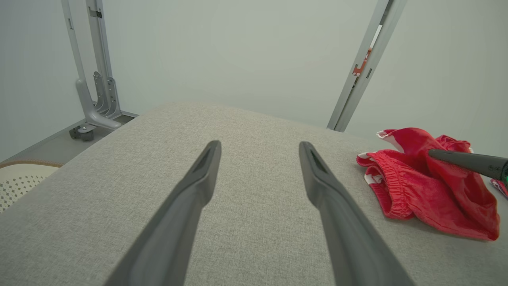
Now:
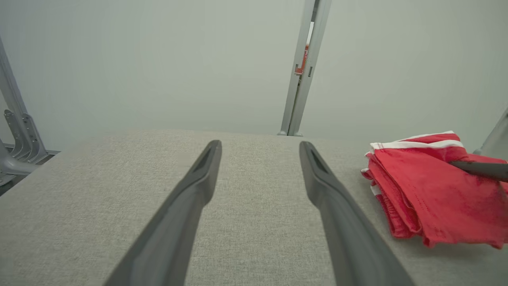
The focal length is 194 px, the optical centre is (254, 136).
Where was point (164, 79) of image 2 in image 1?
[229, 63]
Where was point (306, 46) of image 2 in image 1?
[369, 48]
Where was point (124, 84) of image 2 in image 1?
[194, 63]
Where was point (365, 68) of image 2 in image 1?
[428, 78]
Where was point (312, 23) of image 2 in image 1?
[380, 26]
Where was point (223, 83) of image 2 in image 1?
[281, 74]
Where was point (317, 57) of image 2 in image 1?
[379, 60]
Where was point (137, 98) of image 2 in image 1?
[202, 77]
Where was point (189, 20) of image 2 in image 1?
[262, 12]
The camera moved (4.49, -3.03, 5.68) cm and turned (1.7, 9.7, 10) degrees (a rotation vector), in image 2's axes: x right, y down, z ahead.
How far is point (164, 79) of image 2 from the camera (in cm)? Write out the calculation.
Same point in image 1: (229, 63)
Lens distortion: small
With the camera's turn undone = (229, 63) rotated by (-1.7, -9.7, -10) degrees = (183, 75)
Disparity in x = 183 - 164 = 19 px
Pixels from centre = 183 - 254 = -71 px
Depth = (focal length × move right - pixels from centre × move ahead) / disparity = (194 × 4.49 - (-71) × 5.68) / 19 = (871.06 - (-403.28)) / 19 = 1274.34 / 19 = 67.1 cm
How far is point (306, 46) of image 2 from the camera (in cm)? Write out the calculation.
Same point in image 1: (369, 48)
Lens distortion: small
With the camera's turn undone = (369, 48) rotated by (-1.7, -9.7, -10) degrees = (313, 47)
Disparity in x = 313 - 306 = 7 px, too small to triangulate
Depth by eye ≈ 66.1 cm
